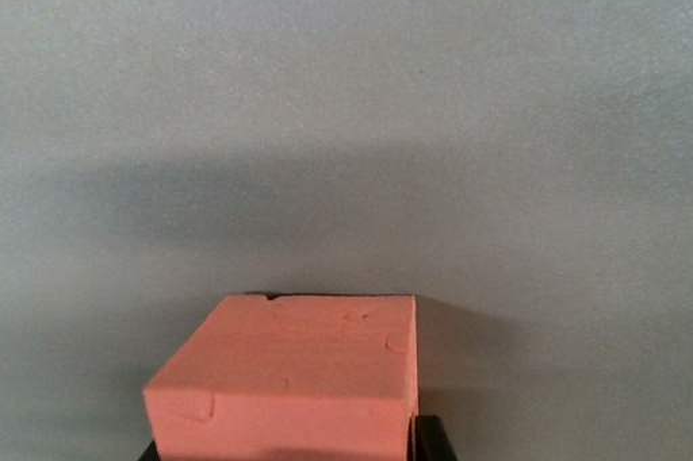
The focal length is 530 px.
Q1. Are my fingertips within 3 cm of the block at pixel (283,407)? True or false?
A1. false

